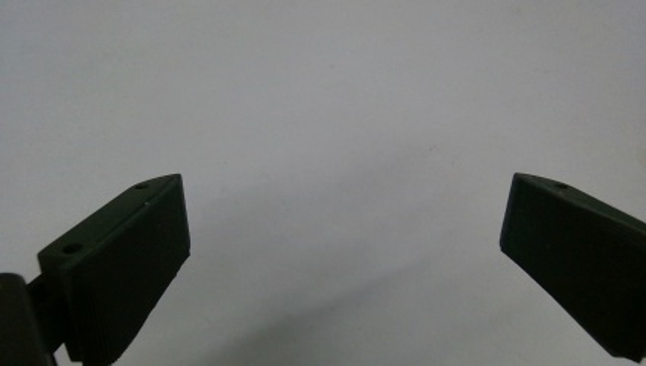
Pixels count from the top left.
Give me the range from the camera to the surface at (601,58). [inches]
About 9.0 in from the camera.
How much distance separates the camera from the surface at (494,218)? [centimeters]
It's about 17.0 cm away.
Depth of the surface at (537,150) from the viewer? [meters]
That's 0.191 m.
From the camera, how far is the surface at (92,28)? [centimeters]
21.4 cm or so.
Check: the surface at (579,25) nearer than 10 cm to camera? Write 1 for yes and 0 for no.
0
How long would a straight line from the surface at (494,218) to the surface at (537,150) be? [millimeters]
Around 56 mm, point to point.
